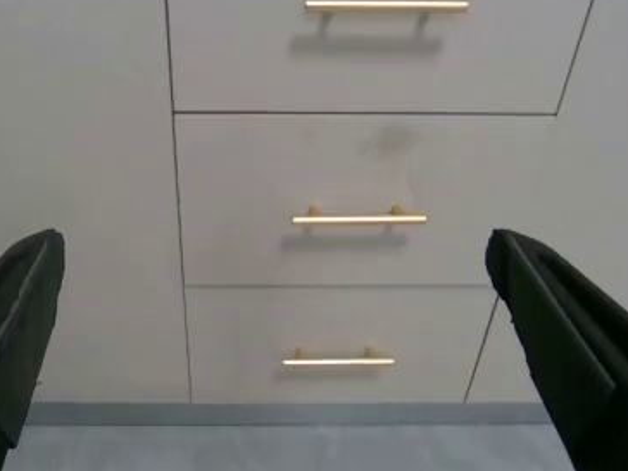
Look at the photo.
Operator: What's the front-to-back distance from the surface at (107, 230) to the surface at (439, 456), relative to the camera?
Robot: Roughly 0.204 m.
Operator: What's the front-to-back distance from the surface at (152, 194) to the surface at (425, 390), relative to the camera?
Robot: Roughly 0.255 m.
Operator: How far does the camera sit from the surface at (547, 59)?
Robot: I'd say 0.607 m.
Operator: Is the surface at (514, 47) at less than 1.4 m from the camera?
Robot: yes
